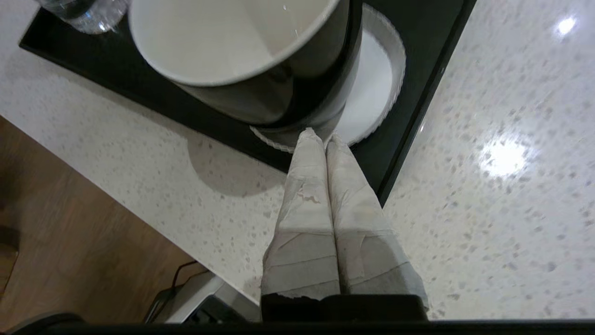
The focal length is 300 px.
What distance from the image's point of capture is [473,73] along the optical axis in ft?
0.57

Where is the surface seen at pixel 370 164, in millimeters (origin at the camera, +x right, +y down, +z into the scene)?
(42, -2, 177)

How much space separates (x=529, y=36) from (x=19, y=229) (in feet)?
6.74

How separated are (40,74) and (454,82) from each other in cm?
38.6

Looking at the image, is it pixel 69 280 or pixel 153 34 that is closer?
pixel 153 34

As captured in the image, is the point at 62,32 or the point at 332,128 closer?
the point at 332,128

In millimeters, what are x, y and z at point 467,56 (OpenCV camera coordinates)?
(101, -67, 178)

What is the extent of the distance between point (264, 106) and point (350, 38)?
0.04 meters

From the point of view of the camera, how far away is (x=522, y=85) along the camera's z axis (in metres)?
0.17

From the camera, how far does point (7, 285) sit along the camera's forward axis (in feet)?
4.73

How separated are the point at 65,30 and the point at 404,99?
33.8 centimetres

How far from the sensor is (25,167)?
4.841ft

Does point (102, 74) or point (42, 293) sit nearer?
point (102, 74)

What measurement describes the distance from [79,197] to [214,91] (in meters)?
1.59

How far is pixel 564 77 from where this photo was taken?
160 millimetres

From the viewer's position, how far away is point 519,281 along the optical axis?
14.7 cm

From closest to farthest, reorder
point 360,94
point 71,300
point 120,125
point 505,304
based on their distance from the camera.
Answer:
point 505,304, point 360,94, point 120,125, point 71,300

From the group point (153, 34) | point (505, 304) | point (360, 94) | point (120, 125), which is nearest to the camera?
point (153, 34)

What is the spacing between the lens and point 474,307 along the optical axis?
15.0 centimetres

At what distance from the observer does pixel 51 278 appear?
53.53 inches

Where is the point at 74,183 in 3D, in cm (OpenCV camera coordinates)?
(-104.4, 6.8, 136.7)

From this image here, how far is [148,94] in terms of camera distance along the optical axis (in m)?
0.25

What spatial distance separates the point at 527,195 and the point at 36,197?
1.94m
